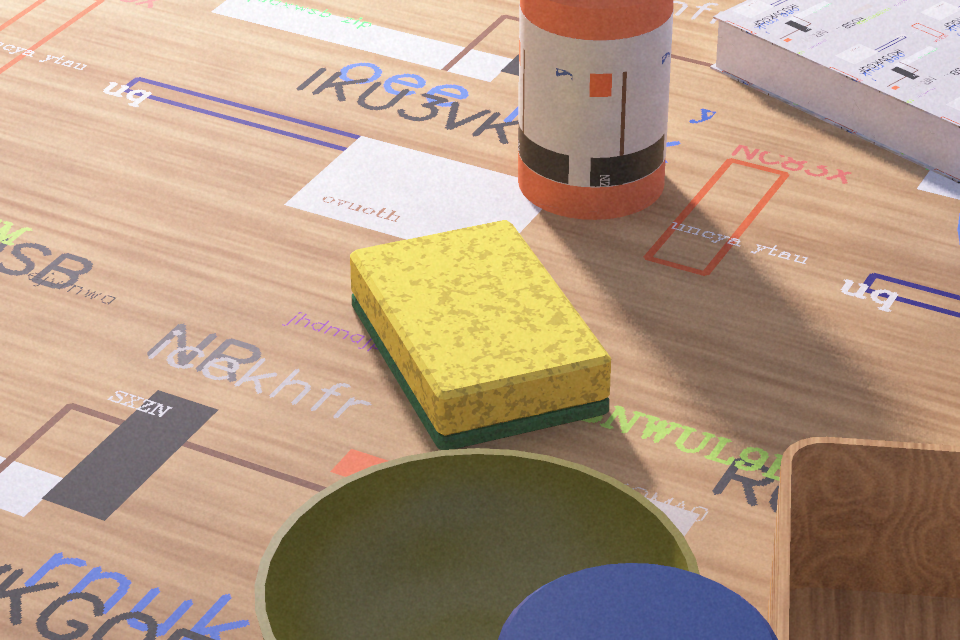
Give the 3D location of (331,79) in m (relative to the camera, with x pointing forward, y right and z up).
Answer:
(1.046, -0.065, 0.105)

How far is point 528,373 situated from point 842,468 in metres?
0.131

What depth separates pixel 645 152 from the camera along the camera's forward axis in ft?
3.090

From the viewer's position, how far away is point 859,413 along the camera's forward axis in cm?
84.5

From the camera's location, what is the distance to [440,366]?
82.5cm

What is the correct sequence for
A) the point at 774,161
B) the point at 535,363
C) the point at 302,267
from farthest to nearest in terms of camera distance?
the point at 774,161 > the point at 302,267 > the point at 535,363

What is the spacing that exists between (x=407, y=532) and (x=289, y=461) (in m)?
0.076

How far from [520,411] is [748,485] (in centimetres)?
8.2

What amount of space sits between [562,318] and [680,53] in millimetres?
253

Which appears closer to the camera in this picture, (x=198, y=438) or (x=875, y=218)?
(x=198, y=438)

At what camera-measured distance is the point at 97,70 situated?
3.453ft

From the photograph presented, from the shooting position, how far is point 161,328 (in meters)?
0.888

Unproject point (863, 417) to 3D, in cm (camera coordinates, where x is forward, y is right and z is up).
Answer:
(84.3, 13.4, -3.4)

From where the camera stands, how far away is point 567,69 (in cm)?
91.6

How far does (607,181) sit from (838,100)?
0.413 ft

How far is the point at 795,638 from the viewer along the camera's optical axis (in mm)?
743

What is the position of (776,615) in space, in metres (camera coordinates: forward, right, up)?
(0.677, 0.084, -0.083)

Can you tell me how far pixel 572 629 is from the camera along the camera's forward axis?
1.858 ft

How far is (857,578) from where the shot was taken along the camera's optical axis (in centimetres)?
75.9

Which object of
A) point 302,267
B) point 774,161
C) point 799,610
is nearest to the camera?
point 799,610

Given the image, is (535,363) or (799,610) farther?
(535,363)

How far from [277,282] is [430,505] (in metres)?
0.177
